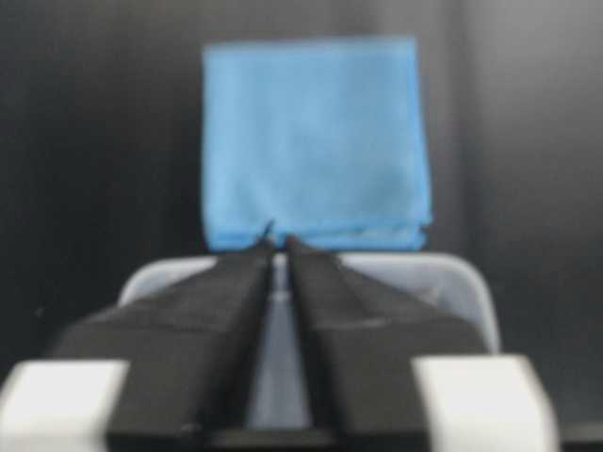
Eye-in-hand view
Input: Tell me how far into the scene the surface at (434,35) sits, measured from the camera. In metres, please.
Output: I'd estimate 0.443 m.
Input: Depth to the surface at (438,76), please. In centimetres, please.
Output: That's 43.3 cm.
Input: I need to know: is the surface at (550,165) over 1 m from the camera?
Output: No
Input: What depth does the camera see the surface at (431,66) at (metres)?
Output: That's 0.436 m.
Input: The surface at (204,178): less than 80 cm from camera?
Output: Yes
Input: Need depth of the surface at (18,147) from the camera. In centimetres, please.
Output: 44.6 cm or so.
